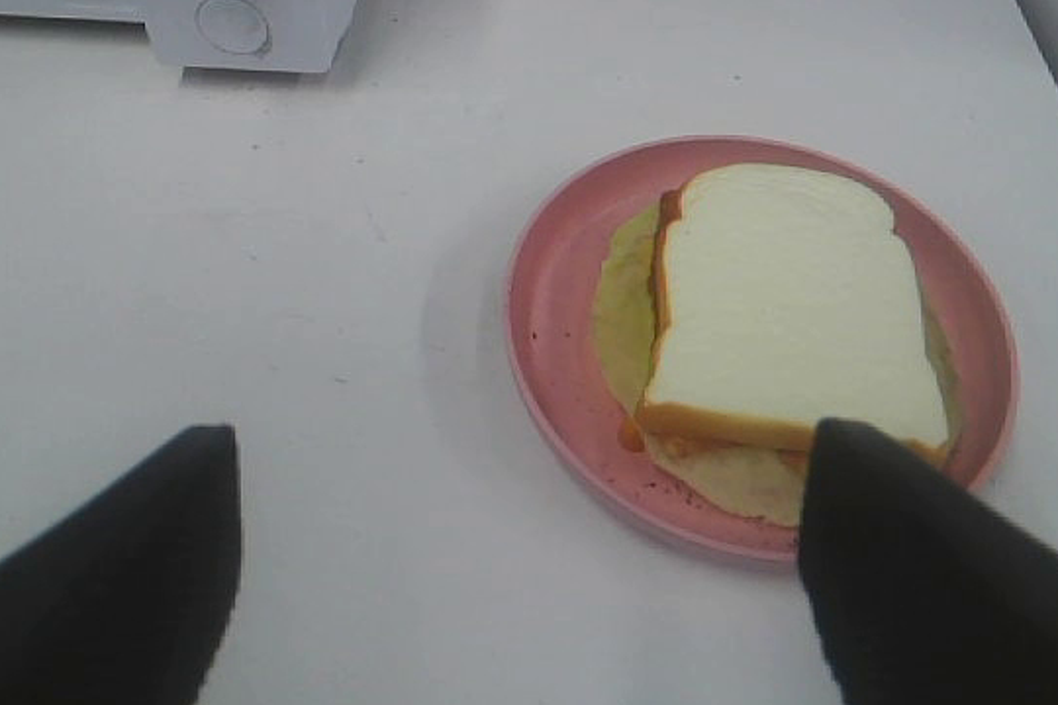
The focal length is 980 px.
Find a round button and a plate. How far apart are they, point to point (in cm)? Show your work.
Round button: at (234, 26), depth ≈ 50.3 cm
Plate: at (559, 255), depth ≈ 44.6 cm
Difference in the image plane ≈ 20.2 cm
Depth difference = 50.3 - 44.6 = 5.7 cm
Total distance = sqrt(difference in the image plane^2 + depth difference^2) = sqrt(20.2^2 + 5.7^2) = 21.0 cm
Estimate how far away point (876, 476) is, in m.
0.101
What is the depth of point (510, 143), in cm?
51.4
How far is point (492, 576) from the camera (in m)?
0.357
